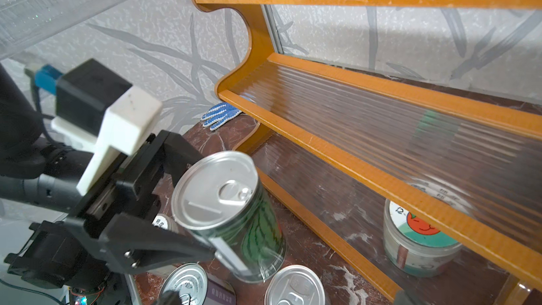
To line up with the green-labelled tin @ column 219, row 203, the gripper must shift left.
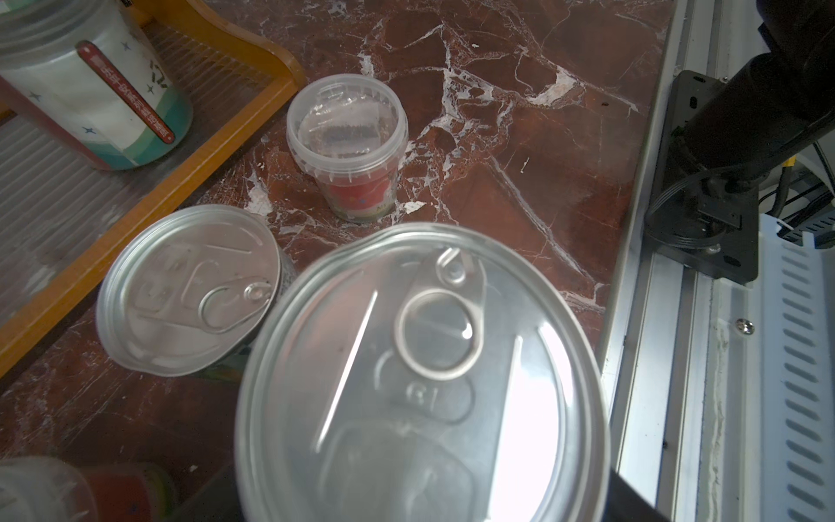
To line up with the lid @ column 488, row 410, the gripper must shift right.
